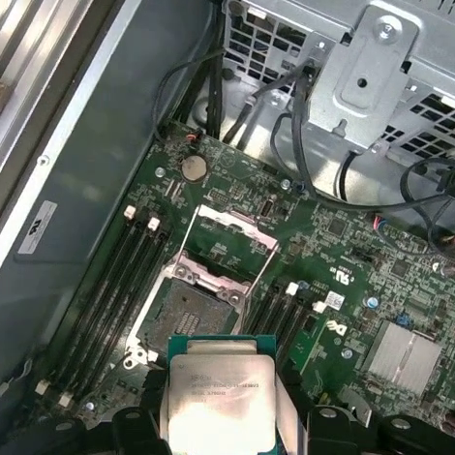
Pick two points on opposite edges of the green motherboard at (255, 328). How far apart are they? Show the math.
Actual span ≈ 29.9 cm
Edge pixels: (97, 253), (444, 418)
Span in pixels = √((444 − 97)² + (418 − 253)²) = 384 px
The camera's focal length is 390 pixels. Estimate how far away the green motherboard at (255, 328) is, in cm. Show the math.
Distance from the camera = focal length × actual span ÷ span in pixels = 390 × 29.9 ÷ 384 = 30.4 cm
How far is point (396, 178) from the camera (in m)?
0.320
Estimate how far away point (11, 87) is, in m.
0.343
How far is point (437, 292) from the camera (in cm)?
29.9
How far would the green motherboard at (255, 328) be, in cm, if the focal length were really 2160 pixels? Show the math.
Distance from the camera = focal length × actual span ÷ span in pixels = 2160 × 29.9 ÷ 384 = 168.2 cm
